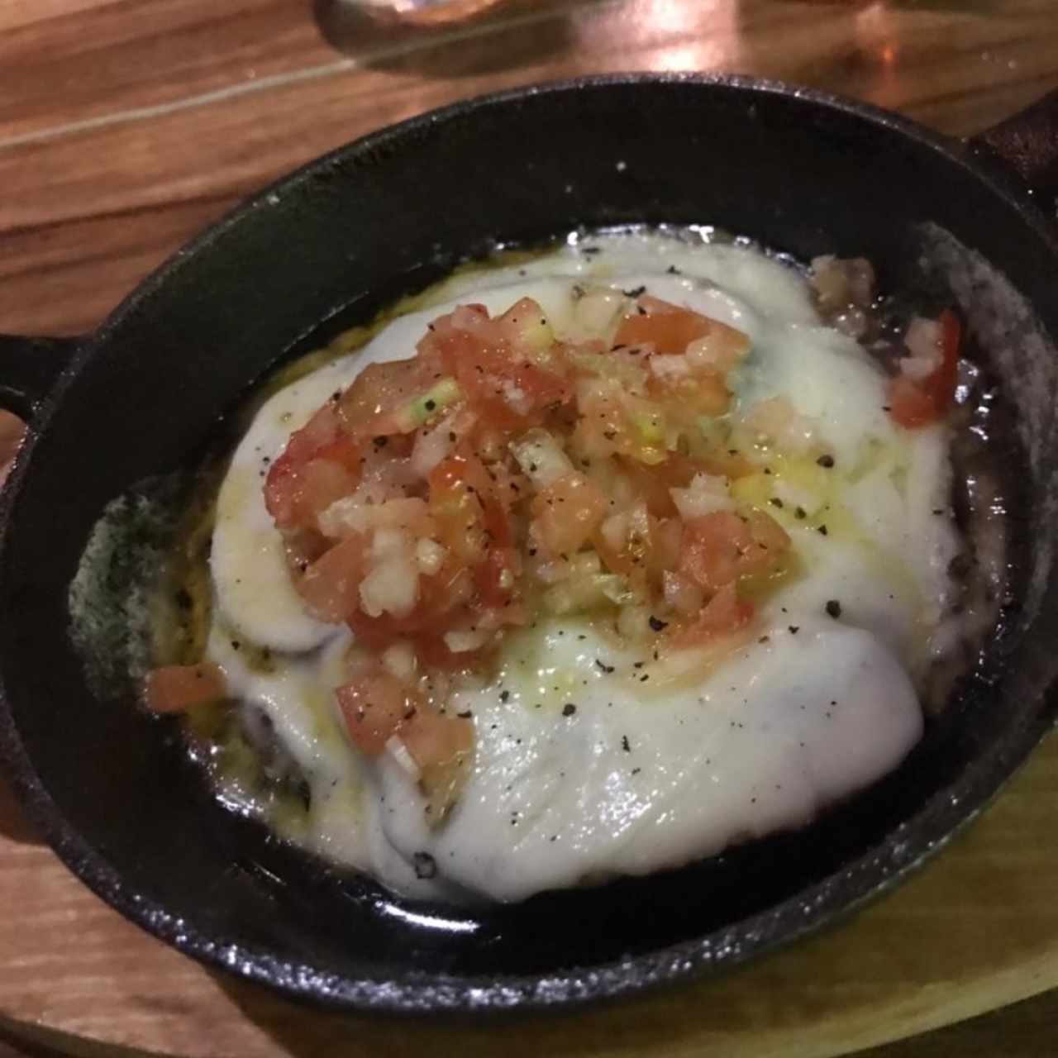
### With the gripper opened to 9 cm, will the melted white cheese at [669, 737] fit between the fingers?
no

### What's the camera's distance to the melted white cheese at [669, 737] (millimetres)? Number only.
293

